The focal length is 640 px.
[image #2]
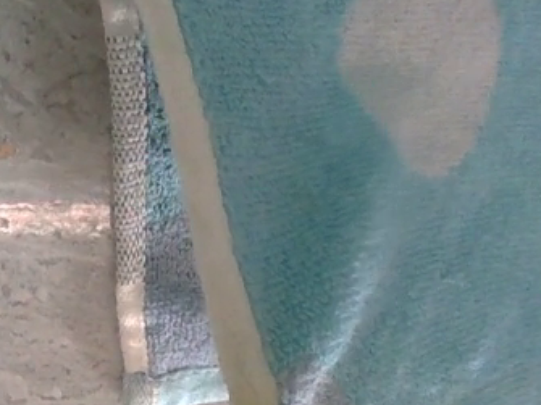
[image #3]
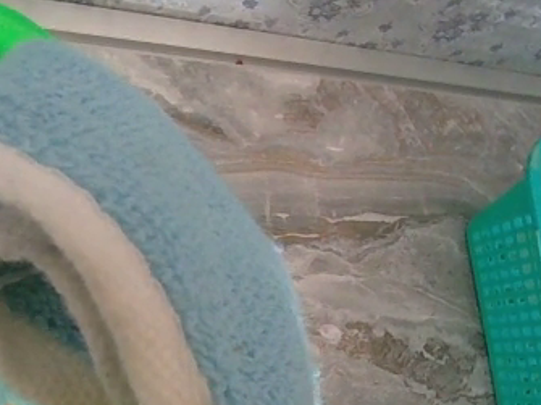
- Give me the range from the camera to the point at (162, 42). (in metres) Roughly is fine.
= 0.44
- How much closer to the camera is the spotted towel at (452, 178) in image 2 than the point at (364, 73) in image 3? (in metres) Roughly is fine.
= 0.37
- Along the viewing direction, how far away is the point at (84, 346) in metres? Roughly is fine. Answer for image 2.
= 0.15
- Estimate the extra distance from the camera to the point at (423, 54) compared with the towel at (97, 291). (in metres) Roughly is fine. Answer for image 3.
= 0.49
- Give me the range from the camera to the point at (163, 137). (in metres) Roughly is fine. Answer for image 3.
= 0.07
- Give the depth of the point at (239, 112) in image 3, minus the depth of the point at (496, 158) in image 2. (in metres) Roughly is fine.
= 0.30
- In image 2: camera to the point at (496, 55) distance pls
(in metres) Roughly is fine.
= 0.14
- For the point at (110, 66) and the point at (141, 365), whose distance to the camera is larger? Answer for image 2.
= point at (141, 365)
